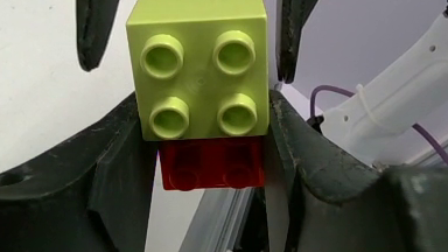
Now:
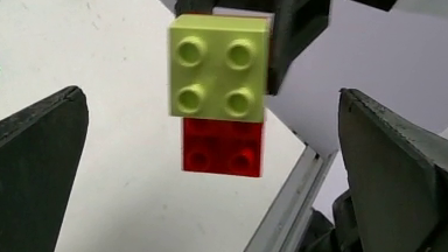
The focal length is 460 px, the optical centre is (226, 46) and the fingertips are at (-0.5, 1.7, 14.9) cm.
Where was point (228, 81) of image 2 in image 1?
[220, 87]
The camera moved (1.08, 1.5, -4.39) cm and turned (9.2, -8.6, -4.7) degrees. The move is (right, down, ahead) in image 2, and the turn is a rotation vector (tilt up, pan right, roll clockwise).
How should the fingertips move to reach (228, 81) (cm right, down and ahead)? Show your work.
Match in image 1: (220, 87)
Lens distortion: small
With the camera's turn undone = (220, 87) rotated by (-9.2, 8.6, 4.7) degrees = (284, 166)
Shift in y = 166 - 81 = 85 px
Pixels from centre = 166 - 46 = 120 px
Depth = (focal length * move down - pixels from centre * move ahead) / shift = (460 * 1.5 - 120 * (-4.39)) / 85 = (690 - (-526.8)) / 85 = 1216.8 / 85 = 14.3 cm
Right of the camera = (x - centre x) * depth / focal length = (228 - 226) * 14.3 / 460 = 0.1 cm
Down from the camera = (y - centre y) * depth / focal length = (81 - 46) * 14.3 / 460 = 1.1 cm
Offset = (right, down, depth) - fingertips = (0.1, 1.1, 14.3) - (-0.5, 1.7, 14.9) = (0.6, -0.6, -0.6) cm
Between the fingers? yes
